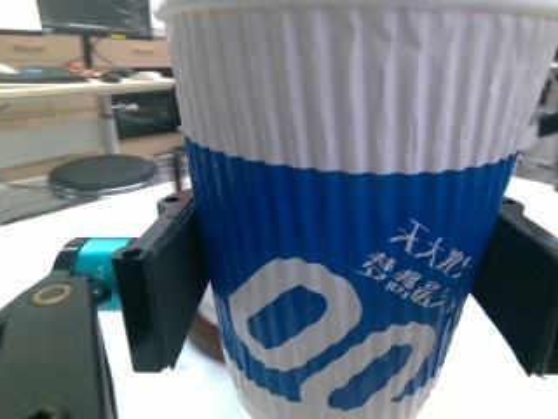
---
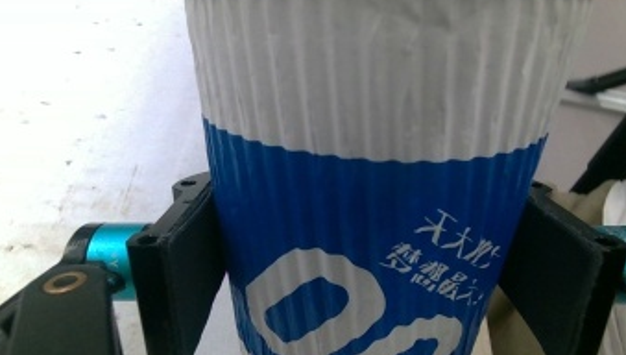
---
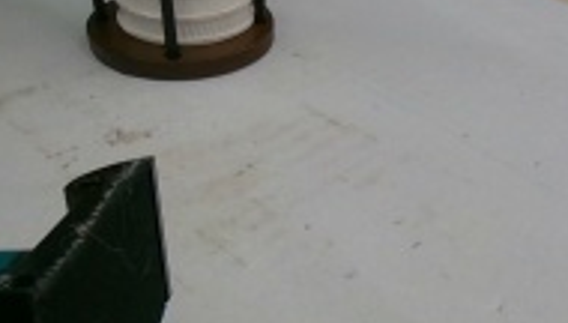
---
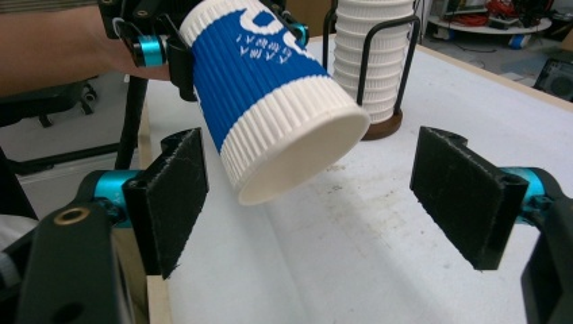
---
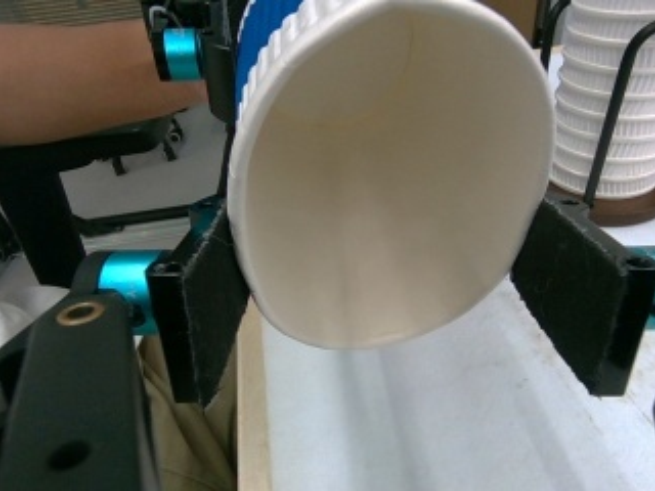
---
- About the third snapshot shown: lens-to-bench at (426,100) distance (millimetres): 347
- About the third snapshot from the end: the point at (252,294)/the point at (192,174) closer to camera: point at (252,294)
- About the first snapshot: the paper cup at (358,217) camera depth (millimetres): 63
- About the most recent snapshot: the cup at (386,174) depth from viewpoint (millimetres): 144
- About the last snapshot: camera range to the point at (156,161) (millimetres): 1950
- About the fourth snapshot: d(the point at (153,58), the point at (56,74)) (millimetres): 201
